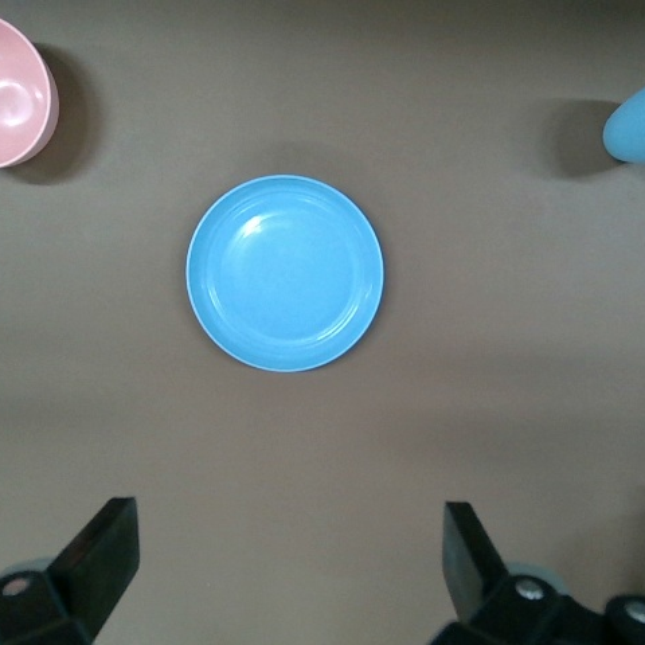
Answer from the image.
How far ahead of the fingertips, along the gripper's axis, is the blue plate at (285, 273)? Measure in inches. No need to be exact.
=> 15 in
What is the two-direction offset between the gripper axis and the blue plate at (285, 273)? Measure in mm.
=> Left 32 mm and up 68 mm
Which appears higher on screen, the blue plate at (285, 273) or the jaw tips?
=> The blue plate at (285, 273)
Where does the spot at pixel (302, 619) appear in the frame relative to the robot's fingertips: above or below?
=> Below
